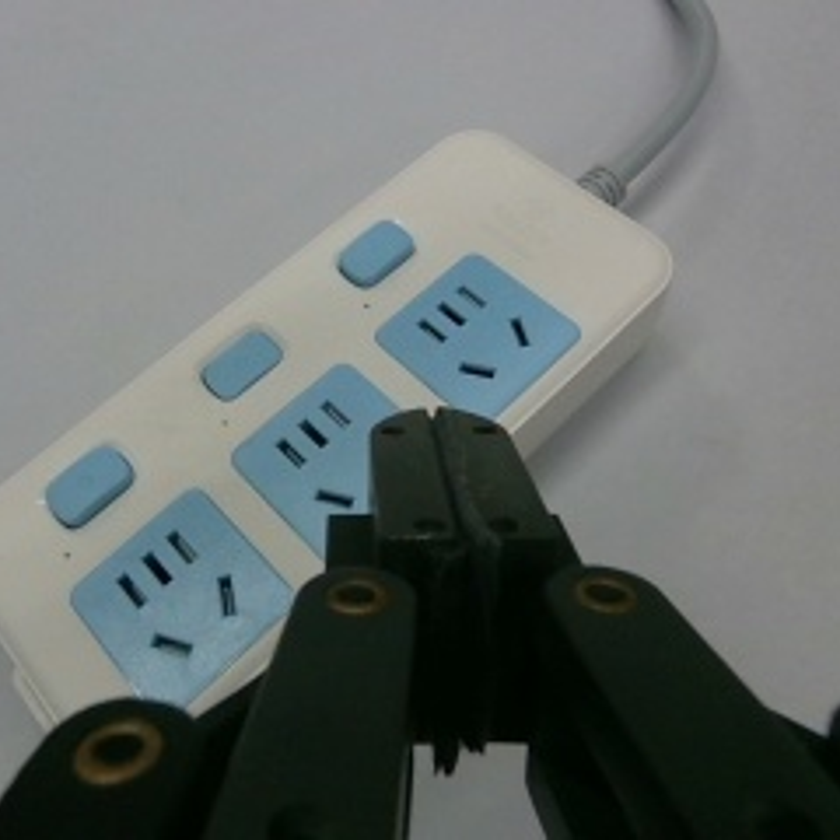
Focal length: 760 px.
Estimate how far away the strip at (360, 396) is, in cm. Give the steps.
Real size: about 16.5 cm
Endpoints: (15, 669), (603, 205)
Size in pixels = sqrt((603 - 15)^2 + (669 - 205)^2) = 749 px
Depth = focal length * real size / size in pixels = 760 * 16.5 / 749 = 16.7 cm
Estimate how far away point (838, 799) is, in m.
0.049
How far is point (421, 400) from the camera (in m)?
0.165
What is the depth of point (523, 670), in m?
0.080
